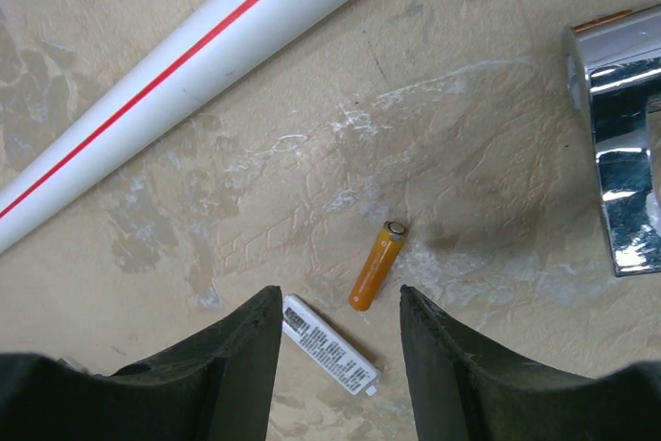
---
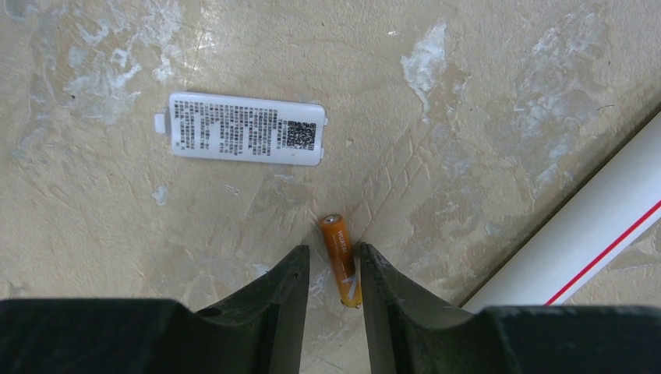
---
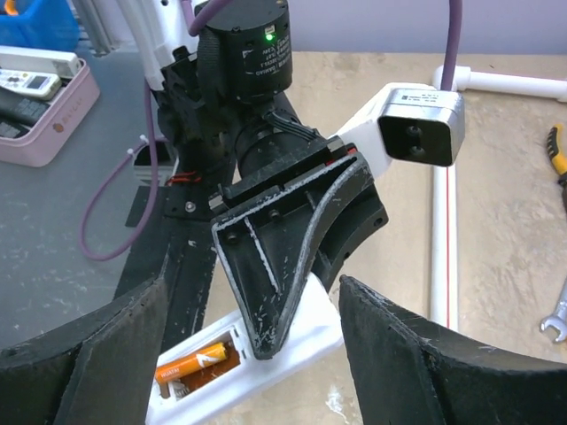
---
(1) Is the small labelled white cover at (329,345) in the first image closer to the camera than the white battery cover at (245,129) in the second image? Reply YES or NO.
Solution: NO
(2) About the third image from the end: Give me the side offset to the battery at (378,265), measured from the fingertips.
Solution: 15mm right
